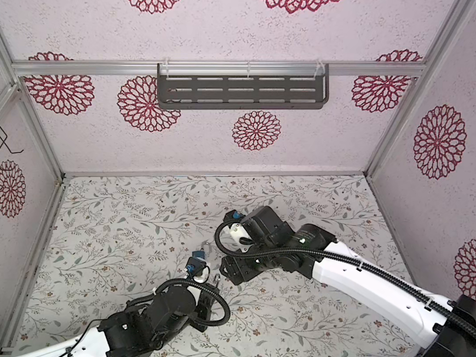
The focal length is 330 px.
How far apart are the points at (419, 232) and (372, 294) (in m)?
0.69
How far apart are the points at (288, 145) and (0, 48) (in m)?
0.94
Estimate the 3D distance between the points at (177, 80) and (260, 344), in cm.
76.5
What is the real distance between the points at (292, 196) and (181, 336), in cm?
61.4
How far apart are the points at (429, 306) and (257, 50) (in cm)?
76.6
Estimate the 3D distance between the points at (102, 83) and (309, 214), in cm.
78.9
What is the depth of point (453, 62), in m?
0.88
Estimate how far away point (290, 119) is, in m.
1.11
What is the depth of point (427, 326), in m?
0.43
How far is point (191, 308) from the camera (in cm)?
55.9
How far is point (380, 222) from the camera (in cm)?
110.0
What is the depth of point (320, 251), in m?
0.51
